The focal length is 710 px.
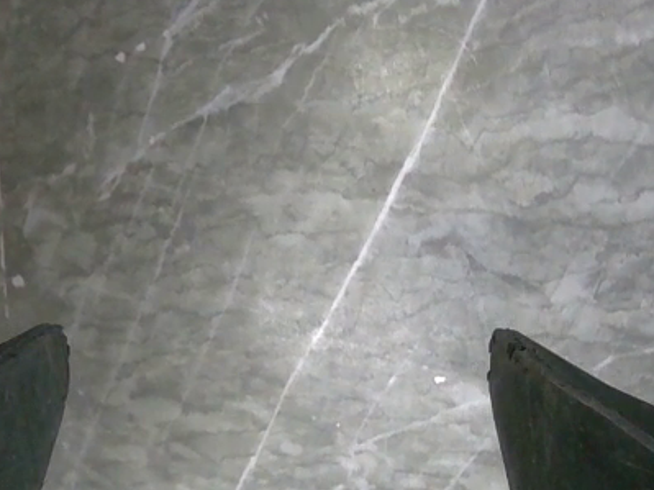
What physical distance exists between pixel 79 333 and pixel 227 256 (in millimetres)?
91

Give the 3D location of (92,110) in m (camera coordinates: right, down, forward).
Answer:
(-0.099, -0.057, 0.296)

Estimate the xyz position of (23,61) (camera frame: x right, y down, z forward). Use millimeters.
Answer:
(-131, -79, 303)

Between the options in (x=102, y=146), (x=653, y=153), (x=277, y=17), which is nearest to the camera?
(x=653, y=153)

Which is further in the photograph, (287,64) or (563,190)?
(287,64)

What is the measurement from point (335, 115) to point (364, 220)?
0.040m

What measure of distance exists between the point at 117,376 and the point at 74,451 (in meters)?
0.054

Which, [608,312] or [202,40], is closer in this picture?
[608,312]

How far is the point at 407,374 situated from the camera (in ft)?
0.899

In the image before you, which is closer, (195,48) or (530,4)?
(530,4)

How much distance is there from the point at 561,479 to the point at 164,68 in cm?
22.6

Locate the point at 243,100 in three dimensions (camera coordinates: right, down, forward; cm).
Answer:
(-3.2, -5.5, 27.2)

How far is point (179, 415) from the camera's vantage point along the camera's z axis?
12.48 inches

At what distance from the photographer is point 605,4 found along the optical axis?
22.3cm

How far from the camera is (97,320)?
321 millimetres

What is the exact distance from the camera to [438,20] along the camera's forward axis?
241 mm

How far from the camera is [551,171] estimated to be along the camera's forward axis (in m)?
0.240

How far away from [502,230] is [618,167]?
4.2 cm

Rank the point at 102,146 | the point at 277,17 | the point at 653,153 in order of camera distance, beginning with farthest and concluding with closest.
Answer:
1. the point at 102,146
2. the point at 277,17
3. the point at 653,153

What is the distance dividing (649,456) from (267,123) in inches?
8.26

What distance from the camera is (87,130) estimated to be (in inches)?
11.79

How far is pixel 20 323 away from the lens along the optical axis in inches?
13.30

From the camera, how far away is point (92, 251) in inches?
12.33
